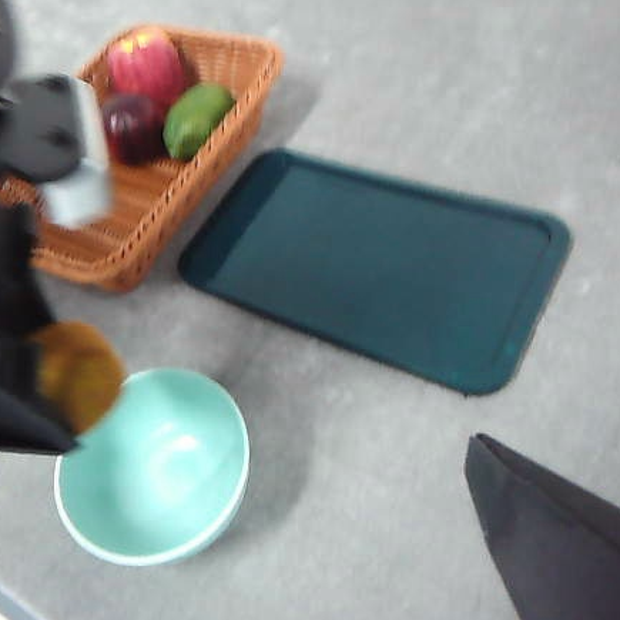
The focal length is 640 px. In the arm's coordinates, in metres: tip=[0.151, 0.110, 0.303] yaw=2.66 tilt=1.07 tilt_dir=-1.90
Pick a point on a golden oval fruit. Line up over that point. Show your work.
Golden oval fruit: at (79, 375)
Going straight down, the gripper lands: below the picture
Offset right in the picture ~ -0.106 m
Offset up in the picture ~ 0.107 m
Picture right, in the arm's axes = (cos(yaw), sin(yaw)) = (cos(2.66), sin(2.66)) = (-0.886, 0.463)
Picture up, in the arm's axes = (-sin(yaw), cos(yaw)) = (-0.463, -0.886)
Move = offset right * picture right + offset up * picture up = -0.106 * (-0.886, 0.463) + 0.107 * (-0.463, -0.886) = (0.044, -0.144) m
New position = tip + move = (0.151, 0.110) + (0.044, -0.144) = (0.195, -0.034) m
Distance to move = sqrt(0.044**2 + (-0.144)**2) = 0.151 m
Lined up before the move (within 0.02 m)? 0.151 >= 0.02, so no
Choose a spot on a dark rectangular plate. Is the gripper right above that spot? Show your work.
Dark rectangular plate: at (382, 267)
Going straight down, the gripper lands: below the picture
Offset right in the picture ~ 0.047 m
Offset up in the picture ~ 0.271 m
Picture right, in the arm's axes = (cos(yaw), sin(yaw)) = (cos(2.66), sin(2.66)) = (-0.886, 0.463)
Picture up, in the arm's axes = (-sin(yaw), cos(yaw)) = (-0.463, -0.886)
Move = offset right * picture right + offset up * picture up = 0.047 * (-0.886, 0.463) + 0.271 * (-0.463, -0.886) = (-0.167, -0.218) m
New position = tip + move = (0.151, 0.110) + (-0.167, -0.218) = (-0.016, -0.108) m
Distance to move = sqrt((-0.167)**2 + (-0.218)**2) = 0.275 m
Lined up (within 0.02 m)? 0.275 >= 0.02, so no
